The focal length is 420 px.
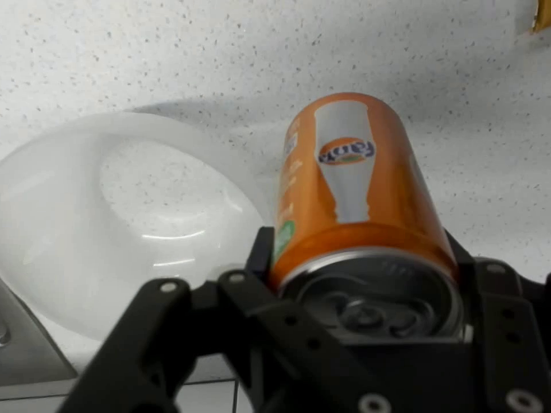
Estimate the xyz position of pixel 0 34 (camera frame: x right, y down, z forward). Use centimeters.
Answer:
(-18.7, -11.7, 28.2)

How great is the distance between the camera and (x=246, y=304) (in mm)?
106

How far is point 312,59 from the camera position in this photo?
291 millimetres

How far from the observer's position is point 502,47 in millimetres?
286

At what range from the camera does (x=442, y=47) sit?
0.286 meters

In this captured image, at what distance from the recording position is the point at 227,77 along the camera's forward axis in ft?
0.982

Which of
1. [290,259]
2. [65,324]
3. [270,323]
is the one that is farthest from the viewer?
[65,324]

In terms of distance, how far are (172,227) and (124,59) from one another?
0.152m

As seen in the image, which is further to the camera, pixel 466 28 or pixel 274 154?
pixel 274 154

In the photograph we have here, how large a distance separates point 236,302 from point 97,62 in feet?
0.828

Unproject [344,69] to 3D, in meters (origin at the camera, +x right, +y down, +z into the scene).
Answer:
(0.049, -0.097, 0.295)

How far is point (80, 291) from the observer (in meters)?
0.348

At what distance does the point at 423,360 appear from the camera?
0.091 m

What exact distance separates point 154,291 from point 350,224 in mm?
59

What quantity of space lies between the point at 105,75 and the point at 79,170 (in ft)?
0.283

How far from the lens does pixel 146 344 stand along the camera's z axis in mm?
94

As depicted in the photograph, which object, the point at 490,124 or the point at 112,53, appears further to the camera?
the point at 490,124

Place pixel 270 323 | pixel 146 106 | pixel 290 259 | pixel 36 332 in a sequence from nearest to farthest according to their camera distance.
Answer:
pixel 270 323, pixel 290 259, pixel 146 106, pixel 36 332

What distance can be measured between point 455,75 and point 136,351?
0.288 m

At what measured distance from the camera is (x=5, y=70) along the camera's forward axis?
297 millimetres

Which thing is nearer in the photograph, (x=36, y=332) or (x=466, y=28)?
(x=466, y=28)

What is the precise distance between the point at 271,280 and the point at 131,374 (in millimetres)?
56

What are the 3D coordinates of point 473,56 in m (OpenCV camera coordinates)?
(0.136, -0.103, 0.289)
